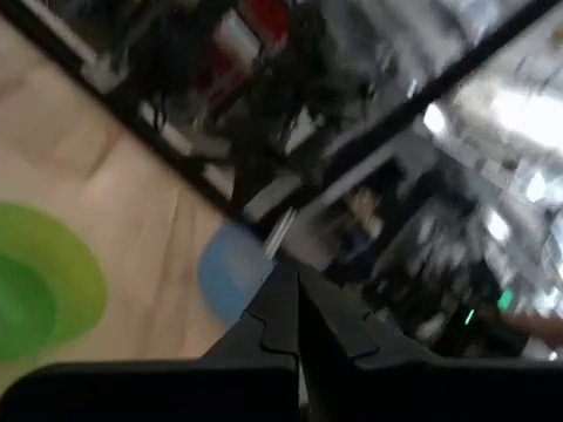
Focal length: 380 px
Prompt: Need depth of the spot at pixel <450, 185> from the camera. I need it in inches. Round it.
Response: 130 inches

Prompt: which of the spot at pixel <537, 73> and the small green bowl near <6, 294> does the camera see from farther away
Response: the spot at pixel <537, 73>

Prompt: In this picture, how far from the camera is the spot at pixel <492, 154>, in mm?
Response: 3287 millimetres

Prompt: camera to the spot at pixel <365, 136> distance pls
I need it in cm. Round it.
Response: 79 centimetres

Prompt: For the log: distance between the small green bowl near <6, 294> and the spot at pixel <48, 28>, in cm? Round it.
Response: 50 centimetres

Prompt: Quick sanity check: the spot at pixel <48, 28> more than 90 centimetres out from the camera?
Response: no

